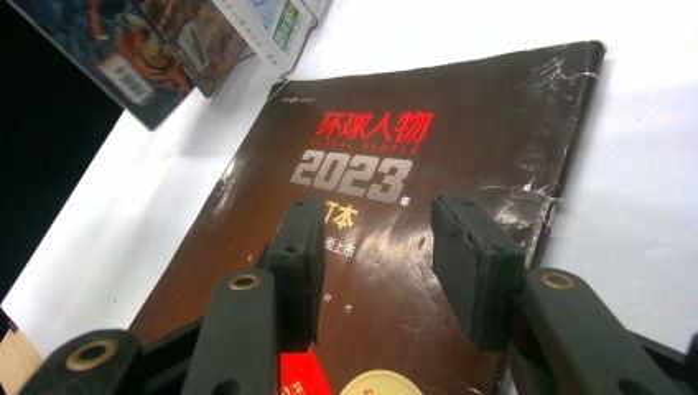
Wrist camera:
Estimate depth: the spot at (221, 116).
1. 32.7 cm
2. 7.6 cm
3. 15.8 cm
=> 1.
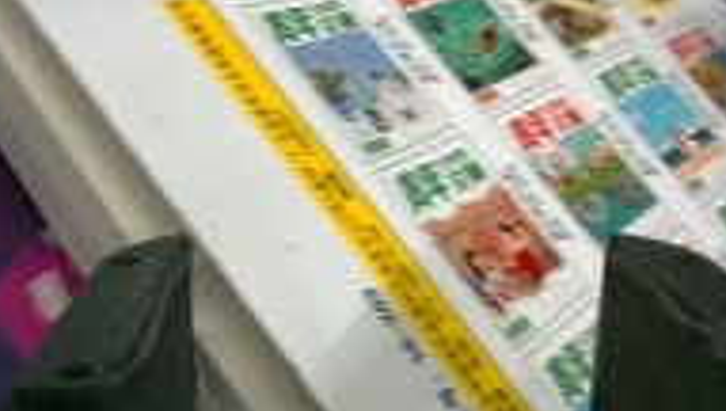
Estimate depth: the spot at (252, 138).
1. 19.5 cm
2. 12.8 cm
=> 2.
